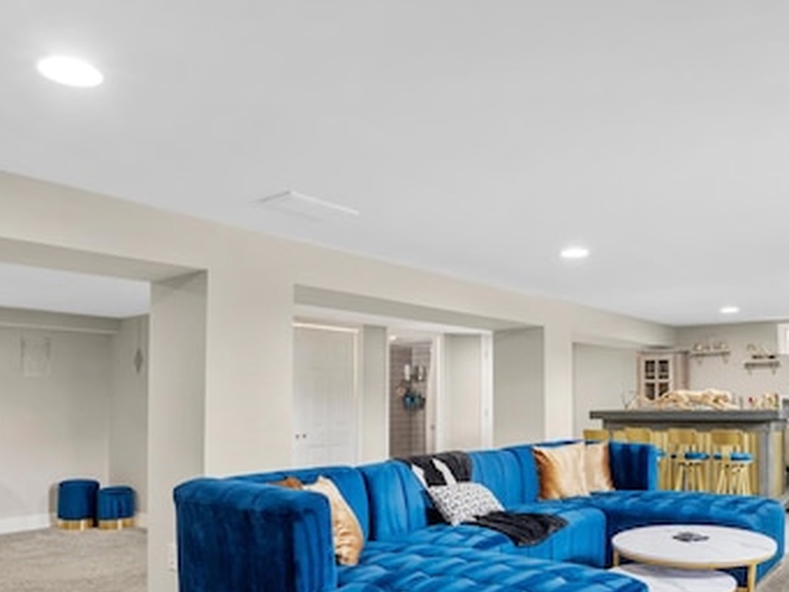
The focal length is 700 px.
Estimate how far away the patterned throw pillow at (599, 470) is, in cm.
546.5
